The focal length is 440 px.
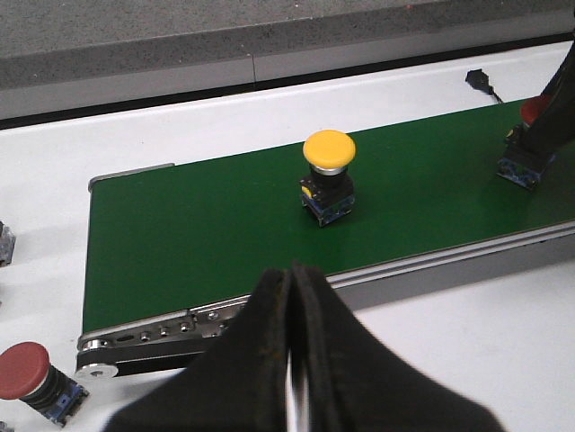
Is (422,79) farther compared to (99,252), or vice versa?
(422,79)

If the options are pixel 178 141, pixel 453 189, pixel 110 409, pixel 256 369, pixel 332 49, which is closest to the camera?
pixel 256 369

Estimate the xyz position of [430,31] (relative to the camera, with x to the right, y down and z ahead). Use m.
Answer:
(0.186, -0.214, 0.580)

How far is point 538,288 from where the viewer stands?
397 mm

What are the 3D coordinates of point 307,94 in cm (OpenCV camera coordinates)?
(2.6, -13.6, 58.7)

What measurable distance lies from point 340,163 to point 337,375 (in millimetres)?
247

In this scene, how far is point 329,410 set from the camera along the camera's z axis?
65mm

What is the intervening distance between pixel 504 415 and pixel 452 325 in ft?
0.24

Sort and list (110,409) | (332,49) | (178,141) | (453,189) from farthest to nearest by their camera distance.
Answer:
(332,49), (178,141), (453,189), (110,409)

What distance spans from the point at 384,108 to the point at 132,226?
346mm

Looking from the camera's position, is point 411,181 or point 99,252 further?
point 411,181

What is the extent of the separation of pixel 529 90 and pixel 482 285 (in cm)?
31.2

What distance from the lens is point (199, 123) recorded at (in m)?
0.56

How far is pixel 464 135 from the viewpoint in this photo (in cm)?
42.9

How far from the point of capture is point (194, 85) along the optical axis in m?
0.58

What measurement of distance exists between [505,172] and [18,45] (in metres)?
0.53

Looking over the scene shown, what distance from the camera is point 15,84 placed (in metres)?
0.52

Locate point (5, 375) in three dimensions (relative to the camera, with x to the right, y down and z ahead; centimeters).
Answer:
(-18.7, 11.9, 29.3)

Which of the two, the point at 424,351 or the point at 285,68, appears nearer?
the point at 424,351

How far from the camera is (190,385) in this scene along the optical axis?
6.4 cm

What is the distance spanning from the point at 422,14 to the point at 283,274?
532 millimetres

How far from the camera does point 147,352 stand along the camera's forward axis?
0.31 meters

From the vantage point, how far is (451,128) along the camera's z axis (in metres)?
0.44
